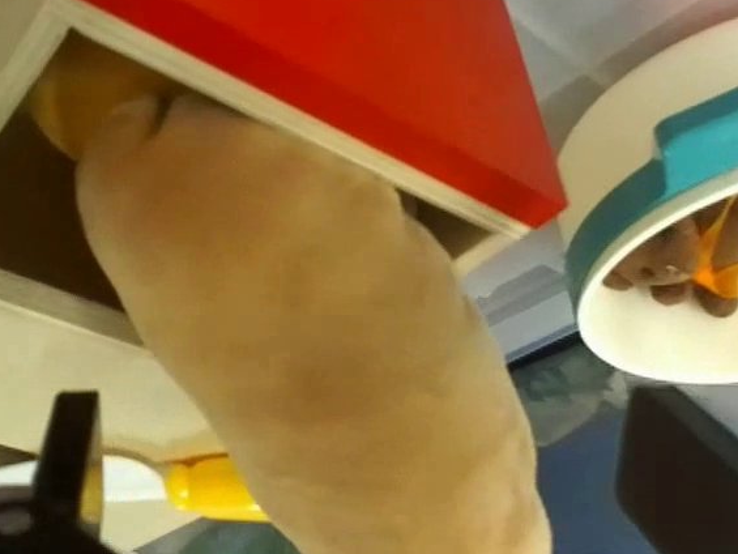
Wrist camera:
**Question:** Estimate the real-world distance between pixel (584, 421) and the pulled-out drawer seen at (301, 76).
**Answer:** It's about 407 millimetres.

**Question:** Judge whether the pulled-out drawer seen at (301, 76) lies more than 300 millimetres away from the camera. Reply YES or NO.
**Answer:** NO

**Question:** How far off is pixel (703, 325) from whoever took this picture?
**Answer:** It's roughly 367 millimetres from the lens.

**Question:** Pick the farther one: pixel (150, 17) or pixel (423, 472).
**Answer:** That would be pixel (423, 472).

